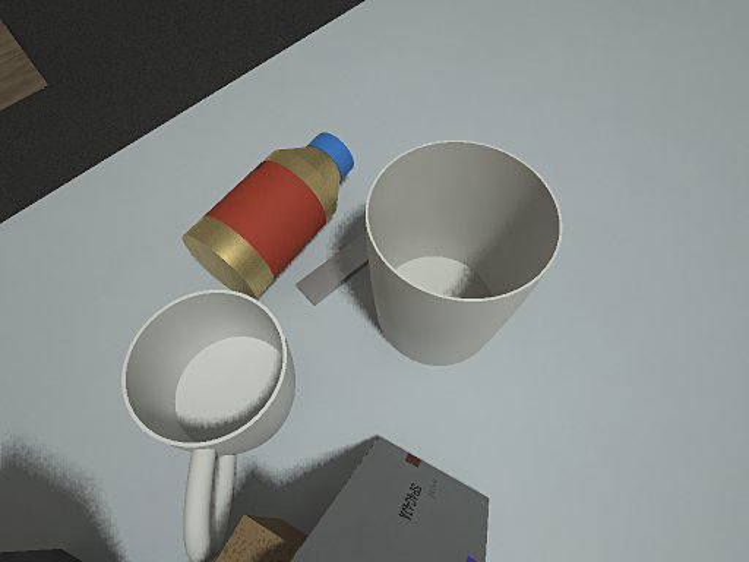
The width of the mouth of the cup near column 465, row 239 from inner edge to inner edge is 78 mm.
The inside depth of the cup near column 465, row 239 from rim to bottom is 92 mm.
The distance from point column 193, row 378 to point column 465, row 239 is 168 mm.
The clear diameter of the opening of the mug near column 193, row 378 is 67 mm.
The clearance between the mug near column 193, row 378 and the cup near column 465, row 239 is 47 mm.
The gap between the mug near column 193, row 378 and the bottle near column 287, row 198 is 14 mm.
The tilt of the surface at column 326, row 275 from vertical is 90 deg.
